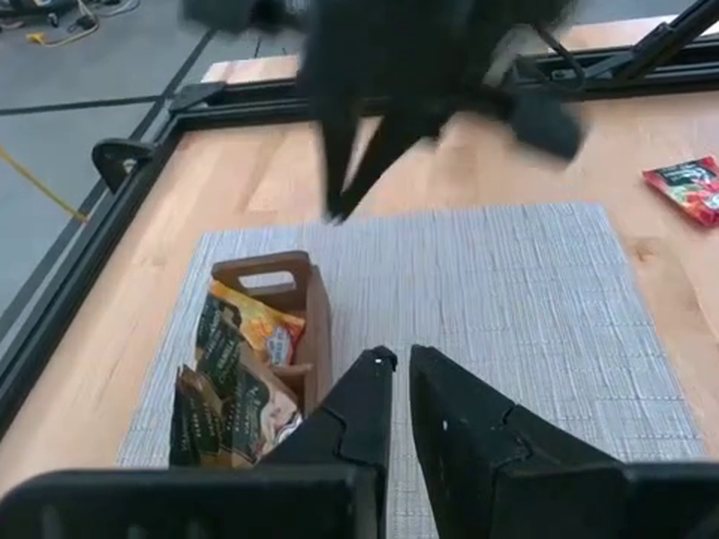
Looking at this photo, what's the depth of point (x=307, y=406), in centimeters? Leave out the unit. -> 26.9
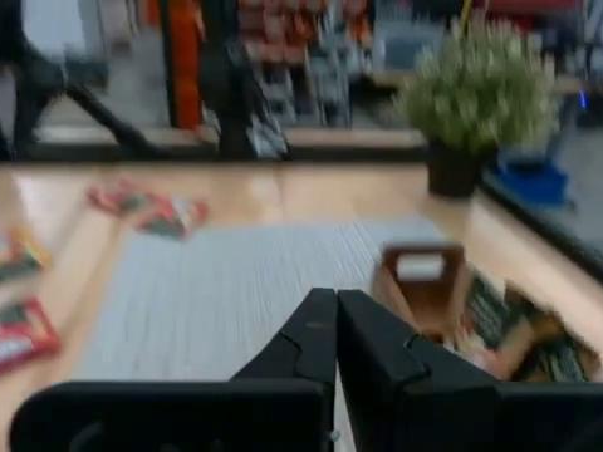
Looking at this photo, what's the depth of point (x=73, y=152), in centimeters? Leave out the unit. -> 60.9
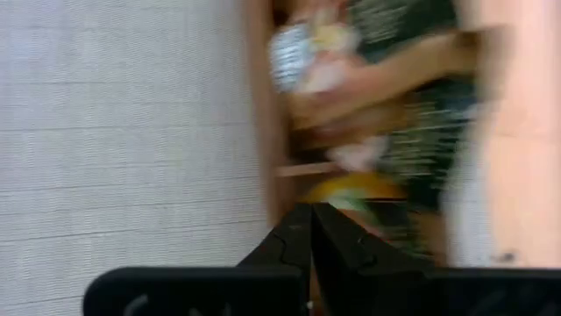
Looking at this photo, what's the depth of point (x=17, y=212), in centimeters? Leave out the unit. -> 14.1
